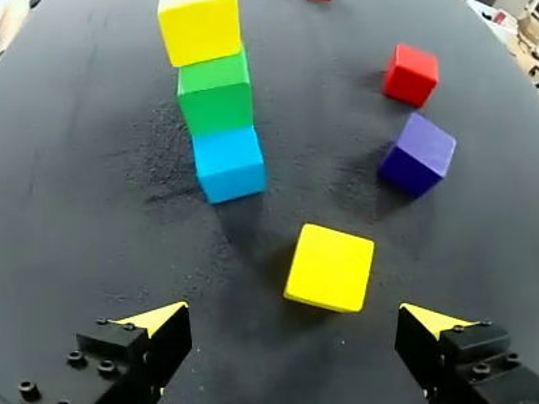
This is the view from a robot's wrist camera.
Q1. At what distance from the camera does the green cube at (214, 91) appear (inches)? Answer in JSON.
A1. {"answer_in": 4.2}

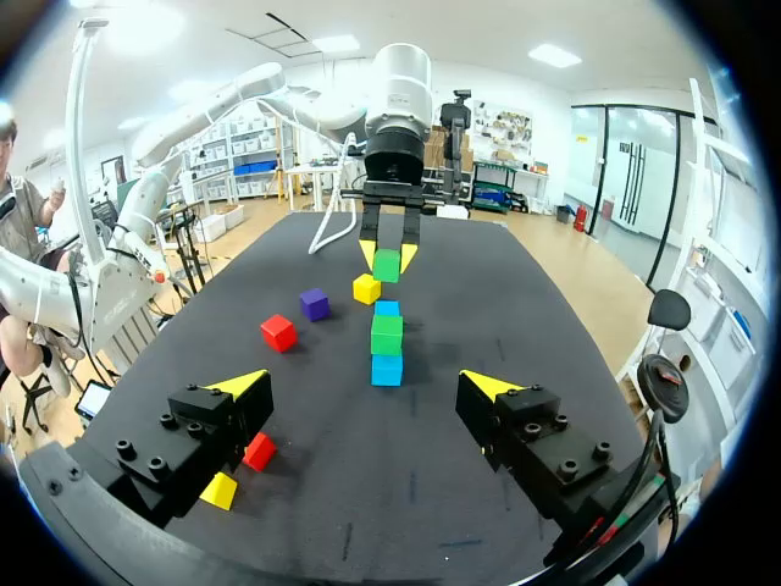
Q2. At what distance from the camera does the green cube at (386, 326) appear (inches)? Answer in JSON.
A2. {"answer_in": 9.8}

